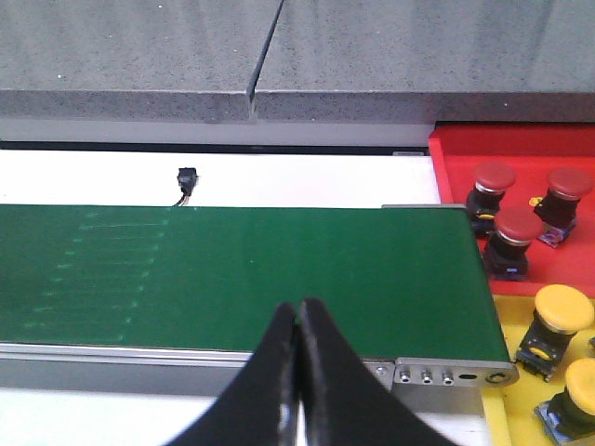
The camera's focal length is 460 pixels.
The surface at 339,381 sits 76 mm from the camera.
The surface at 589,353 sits 377 mm from the camera.
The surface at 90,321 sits 349 mm from the camera.
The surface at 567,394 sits 301 mm from the camera.
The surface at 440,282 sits 356 mm from the camera.
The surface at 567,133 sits 543 mm from the camera.
